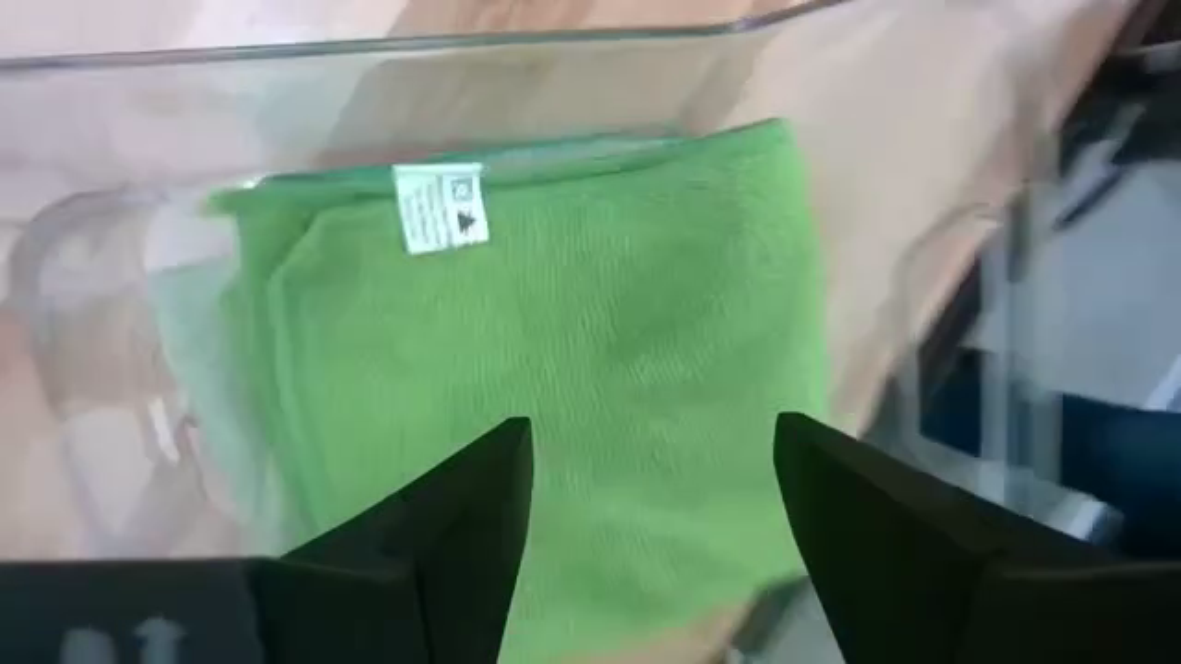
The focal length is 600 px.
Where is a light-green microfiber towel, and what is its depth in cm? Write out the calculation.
Position in the image: (620, 323)
Edge pixels: (268, 436), (825, 372)
Apparent size = sqrt((825 - 268)^2 + (436 - 372)^2) = 561 px
Actual size: about 19.6 cm
Distance from the camera = focal length * actual size / apparent size = 600 * 19.6 / 561 = 21.0 cm
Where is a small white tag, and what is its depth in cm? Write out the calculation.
Position in the image: (440, 196)
Edge pixels: (399, 211), (481, 203)
Apparent size = sqrt((481 - 399)^2 + (211 - 203)^2) = 82 px
Actual size: about 2.4 cm
Distance from the camera = focal length * actual size / apparent size = 600 * 2.4 / 82 = 17.6 cm
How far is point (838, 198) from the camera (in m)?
0.230
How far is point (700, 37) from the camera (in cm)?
20.6
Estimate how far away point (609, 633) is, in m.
0.219
